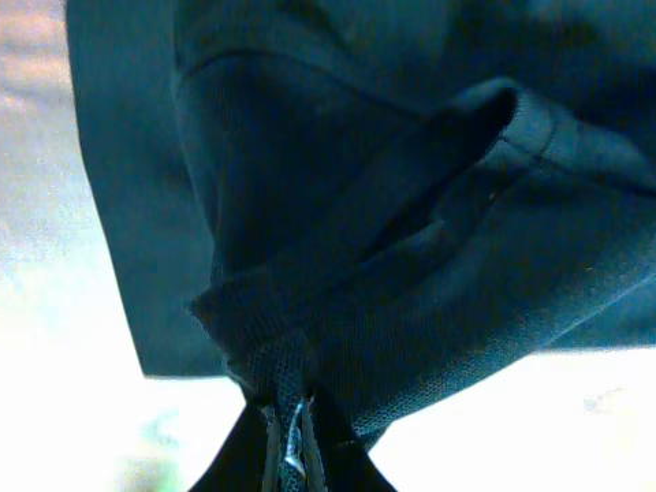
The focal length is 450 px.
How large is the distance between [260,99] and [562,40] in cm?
13.1

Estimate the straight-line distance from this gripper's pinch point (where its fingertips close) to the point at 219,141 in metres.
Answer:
0.121

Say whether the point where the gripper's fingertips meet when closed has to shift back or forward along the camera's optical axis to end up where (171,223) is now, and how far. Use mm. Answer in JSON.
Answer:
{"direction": "forward", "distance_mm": 123}

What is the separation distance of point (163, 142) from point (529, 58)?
6.51 inches

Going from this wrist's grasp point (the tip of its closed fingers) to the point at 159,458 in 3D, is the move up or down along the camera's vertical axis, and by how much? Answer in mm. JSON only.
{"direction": "down", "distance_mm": 120}

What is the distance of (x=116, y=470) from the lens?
312 millimetres

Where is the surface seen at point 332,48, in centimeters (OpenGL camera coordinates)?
(0.2, 8.3, -18.6)

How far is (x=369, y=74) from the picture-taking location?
19.3 cm

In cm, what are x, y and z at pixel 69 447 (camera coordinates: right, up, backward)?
(-18.2, -14.2, -29.5)

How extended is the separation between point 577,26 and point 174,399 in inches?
11.57

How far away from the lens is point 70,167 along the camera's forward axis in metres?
0.198

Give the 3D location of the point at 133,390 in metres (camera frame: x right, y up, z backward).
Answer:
(-0.125, -0.092, -0.273)

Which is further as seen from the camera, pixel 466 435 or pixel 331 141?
pixel 466 435

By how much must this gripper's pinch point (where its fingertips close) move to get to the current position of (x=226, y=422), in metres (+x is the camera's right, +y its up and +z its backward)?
(-0.061, -0.087, -0.202)

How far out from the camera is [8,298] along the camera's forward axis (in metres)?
0.229

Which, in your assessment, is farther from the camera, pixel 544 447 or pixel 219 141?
pixel 544 447

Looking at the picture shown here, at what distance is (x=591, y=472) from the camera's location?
1.198ft

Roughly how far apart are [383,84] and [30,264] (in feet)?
0.654

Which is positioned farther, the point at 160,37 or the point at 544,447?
the point at 544,447

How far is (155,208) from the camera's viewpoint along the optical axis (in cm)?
21.3

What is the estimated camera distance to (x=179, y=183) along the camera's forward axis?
20.8cm

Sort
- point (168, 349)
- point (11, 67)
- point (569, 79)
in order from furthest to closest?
point (168, 349) > point (569, 79) > point (11, 67)

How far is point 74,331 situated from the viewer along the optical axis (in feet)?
0.805

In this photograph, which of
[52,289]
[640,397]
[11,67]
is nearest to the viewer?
[11,67]

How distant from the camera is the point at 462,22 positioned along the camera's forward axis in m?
0.188

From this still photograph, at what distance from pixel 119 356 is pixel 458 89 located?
9.26 inches

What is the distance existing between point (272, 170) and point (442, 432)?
0.242 meters
